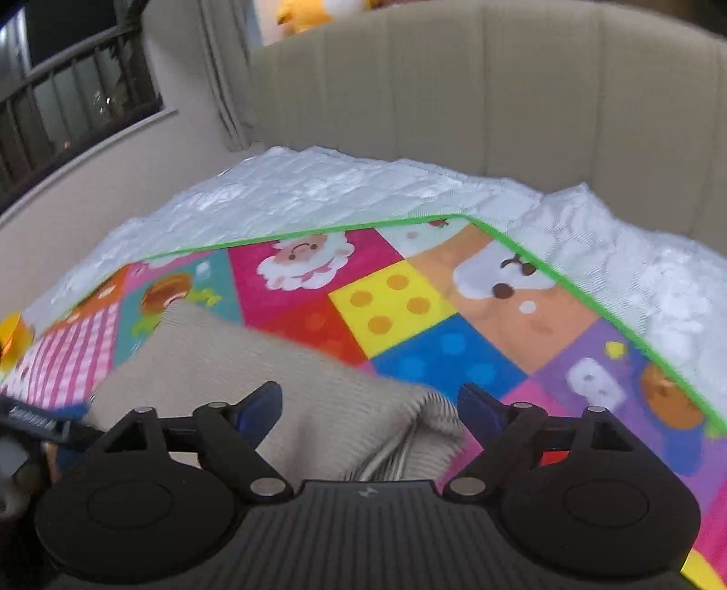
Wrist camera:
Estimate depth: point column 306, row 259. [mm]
411 millimeters

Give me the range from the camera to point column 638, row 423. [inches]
7.2 inches

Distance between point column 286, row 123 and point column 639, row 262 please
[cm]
85.6 centimeters

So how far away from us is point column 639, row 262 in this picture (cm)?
31.1 centimeters

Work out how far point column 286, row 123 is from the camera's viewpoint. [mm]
800 millimeters

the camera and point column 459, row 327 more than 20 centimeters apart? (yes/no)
yes

